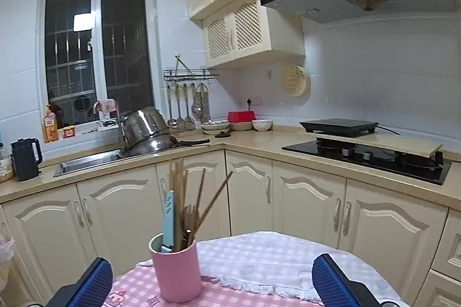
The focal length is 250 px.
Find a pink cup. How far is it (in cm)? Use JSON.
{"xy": [178, 269], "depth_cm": 39.2}
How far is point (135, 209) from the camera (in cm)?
128.5
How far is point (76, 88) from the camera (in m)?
1.519
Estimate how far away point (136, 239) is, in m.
1.328
